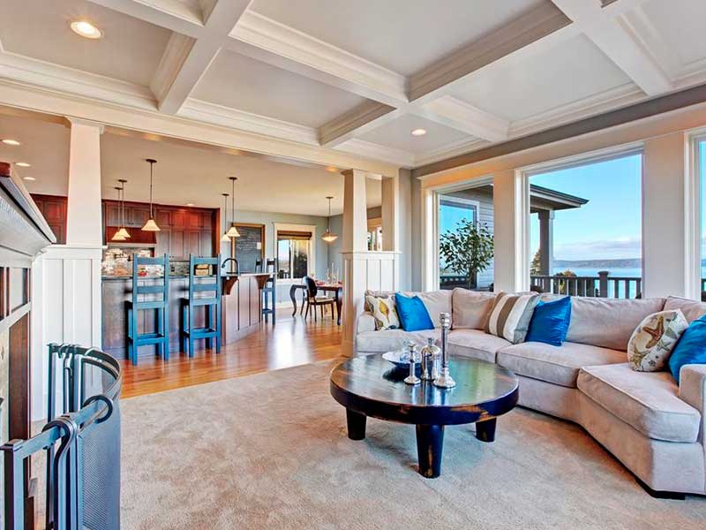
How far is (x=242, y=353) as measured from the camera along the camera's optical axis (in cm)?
499

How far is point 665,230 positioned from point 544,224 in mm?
1187

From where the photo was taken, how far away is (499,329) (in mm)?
3621

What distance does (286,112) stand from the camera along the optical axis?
386 cm

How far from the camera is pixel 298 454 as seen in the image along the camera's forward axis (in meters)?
2.31

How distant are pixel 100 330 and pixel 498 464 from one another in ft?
10.7

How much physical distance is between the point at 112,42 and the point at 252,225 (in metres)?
7.54

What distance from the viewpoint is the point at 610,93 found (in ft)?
10.9

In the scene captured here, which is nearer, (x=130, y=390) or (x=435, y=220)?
(x=130, y=390)

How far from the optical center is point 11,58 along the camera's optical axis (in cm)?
282

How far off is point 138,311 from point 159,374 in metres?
1.10

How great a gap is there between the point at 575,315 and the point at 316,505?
2.70 meters

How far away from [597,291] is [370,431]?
2804 millimetres

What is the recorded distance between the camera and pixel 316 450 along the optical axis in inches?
92.5

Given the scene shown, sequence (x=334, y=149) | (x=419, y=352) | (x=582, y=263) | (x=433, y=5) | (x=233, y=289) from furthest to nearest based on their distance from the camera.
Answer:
(x=233, y=289)
(x=334, y=149)
(x=582, y=263)
(x=419, y=352)
(x=433, y=5)

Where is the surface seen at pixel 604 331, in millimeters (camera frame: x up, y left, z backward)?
(-545, -2061, -3158)

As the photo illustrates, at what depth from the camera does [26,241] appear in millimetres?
1148

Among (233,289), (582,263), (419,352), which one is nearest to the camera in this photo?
(419,352)

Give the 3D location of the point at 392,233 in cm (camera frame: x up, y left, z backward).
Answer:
(44, -55, -538)

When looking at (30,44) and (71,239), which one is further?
(71,239)

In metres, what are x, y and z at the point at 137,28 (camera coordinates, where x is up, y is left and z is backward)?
(1.52, 1.39, -2.48)

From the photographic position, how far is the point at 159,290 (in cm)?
473

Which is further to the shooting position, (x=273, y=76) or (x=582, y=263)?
(x=582, y=263)
